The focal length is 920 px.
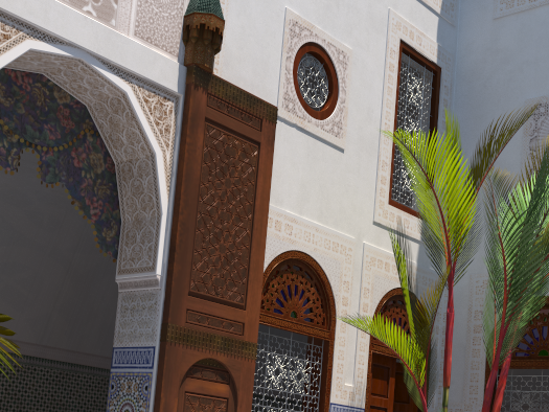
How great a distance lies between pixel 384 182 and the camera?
5.25 metres

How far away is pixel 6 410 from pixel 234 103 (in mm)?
2827

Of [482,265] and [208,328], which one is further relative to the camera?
[482,265]

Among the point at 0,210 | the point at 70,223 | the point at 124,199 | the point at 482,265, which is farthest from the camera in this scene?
the point at 70,223

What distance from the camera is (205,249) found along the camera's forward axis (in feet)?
13.1

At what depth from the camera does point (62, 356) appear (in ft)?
20.3

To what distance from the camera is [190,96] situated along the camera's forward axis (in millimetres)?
4019

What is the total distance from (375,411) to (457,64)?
89.9 inches

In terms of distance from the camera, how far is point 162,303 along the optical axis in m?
3.81

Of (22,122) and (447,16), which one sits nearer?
(22,122)

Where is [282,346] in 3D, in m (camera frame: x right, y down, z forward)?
(0.08, 1.24, 8.05)

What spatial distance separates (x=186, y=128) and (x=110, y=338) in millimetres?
2964

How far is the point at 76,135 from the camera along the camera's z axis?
155 inches

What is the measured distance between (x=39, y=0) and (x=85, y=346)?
336 centimetres

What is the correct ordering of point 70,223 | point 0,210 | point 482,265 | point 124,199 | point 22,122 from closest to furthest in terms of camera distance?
point 22,122 < point 124,199 < point 482,265 < point 0,210 < point 70,223

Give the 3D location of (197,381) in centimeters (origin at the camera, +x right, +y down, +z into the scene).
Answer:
(-33, 75, 386)

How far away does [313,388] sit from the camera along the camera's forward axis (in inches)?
185

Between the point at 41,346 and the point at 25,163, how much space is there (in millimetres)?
1241

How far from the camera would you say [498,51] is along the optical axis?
5.85m

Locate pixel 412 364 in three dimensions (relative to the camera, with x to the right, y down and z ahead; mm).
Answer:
(612, 703, 4083)

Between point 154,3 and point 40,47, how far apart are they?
67 centimetres

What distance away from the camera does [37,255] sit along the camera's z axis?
241 inches
